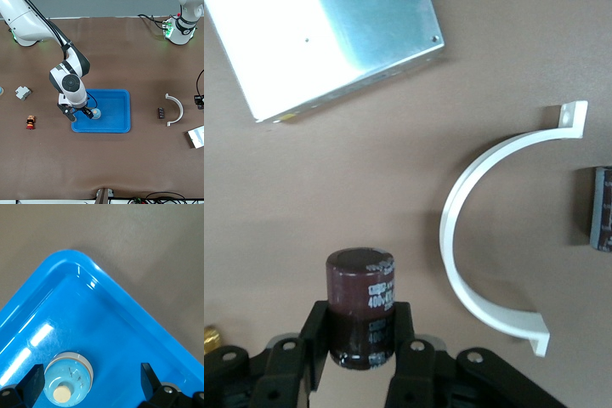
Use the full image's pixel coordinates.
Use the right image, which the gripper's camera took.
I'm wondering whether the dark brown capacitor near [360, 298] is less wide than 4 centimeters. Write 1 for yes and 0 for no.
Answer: 1
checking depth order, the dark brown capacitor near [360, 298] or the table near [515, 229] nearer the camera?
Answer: The dark brown capacitor
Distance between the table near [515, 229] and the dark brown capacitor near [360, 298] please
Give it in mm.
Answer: 177 millimeters
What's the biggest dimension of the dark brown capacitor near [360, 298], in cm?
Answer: 5.3 centimeters
